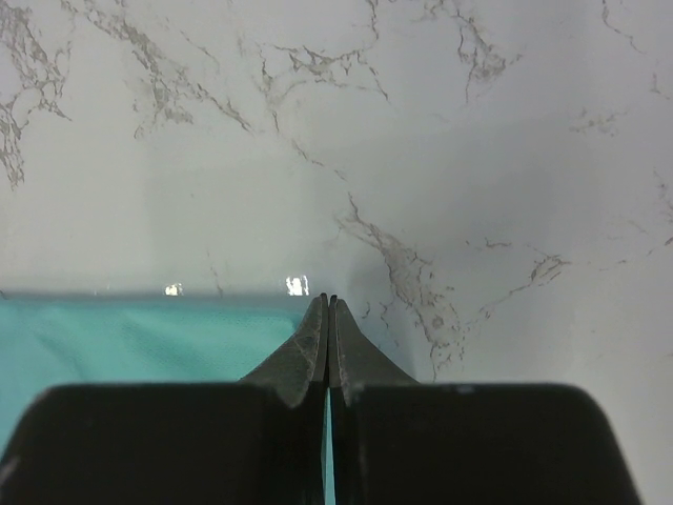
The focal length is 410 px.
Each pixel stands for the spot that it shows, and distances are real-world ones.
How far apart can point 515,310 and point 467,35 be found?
0.324ft

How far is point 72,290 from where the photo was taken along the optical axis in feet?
0.705

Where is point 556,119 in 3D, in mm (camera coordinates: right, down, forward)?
(75, -45, 137)

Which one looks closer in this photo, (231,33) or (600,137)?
(600,137)

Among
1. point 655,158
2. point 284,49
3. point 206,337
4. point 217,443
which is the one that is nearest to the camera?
point 217,443

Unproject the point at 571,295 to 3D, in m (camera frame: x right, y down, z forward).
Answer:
(0.082, 0.014, 0.141)

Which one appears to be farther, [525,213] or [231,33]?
[231,33]

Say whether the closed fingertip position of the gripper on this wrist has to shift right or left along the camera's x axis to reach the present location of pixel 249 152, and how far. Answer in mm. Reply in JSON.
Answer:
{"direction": "left", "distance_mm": 34}

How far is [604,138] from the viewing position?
0.436 feet

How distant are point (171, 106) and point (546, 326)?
17.8 cm

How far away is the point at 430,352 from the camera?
0.159 m

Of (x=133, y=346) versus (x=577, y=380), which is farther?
(x=133, y=346)

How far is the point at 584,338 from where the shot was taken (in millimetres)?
142

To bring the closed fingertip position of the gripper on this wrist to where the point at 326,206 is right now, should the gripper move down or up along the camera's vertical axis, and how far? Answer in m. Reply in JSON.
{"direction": "up", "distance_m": 0.039}

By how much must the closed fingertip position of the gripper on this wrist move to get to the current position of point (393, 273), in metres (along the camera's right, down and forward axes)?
(0.025, -0.013, 0.011)

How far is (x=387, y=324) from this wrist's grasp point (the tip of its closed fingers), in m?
0.028

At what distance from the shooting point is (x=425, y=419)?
0.032m

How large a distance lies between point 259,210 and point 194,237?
3.6 centimetres

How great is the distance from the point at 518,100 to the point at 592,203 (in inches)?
1.68

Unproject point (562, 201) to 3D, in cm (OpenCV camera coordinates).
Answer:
(7.7, -1.8, 13.9)

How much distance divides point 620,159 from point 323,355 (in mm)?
116

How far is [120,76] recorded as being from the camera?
7.48 inches

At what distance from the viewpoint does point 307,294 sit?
0.172 metres

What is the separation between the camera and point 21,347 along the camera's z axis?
23.3cm

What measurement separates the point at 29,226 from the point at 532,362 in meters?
0.253

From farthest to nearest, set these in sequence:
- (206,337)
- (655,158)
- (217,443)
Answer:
(206,337) > (655,158) > (217,443)

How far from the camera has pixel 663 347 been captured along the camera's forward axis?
13.4cm
